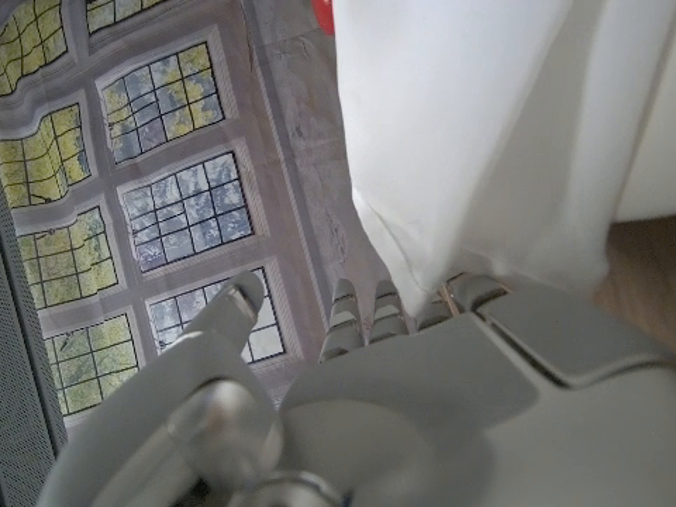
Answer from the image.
Between the point at [647, 272] and the point at [259, 179], the greater distance from the camera belongs to the point at [259, 179].
The straight-line distance between the point at [38, 438] and the point at [289, 99] is 135.4 cm.
In this photo, of the point at [289, 99] and the point at [38, 438], the more distant one is the point at [38, 438].
From the point at [116, 306] to the point at [3, 27] it is 70.2 cm.
